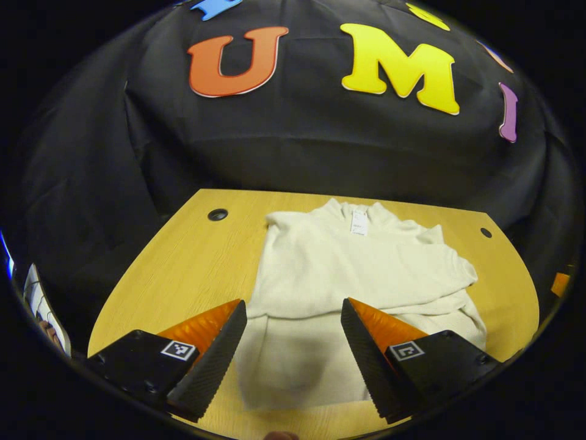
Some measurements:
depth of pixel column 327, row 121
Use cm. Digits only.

42.8

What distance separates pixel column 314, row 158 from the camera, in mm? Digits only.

499

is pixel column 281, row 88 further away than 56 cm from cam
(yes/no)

no

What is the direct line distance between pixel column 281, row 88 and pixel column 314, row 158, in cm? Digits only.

23.6

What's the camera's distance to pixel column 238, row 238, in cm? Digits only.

42.8

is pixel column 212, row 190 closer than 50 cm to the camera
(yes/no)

no

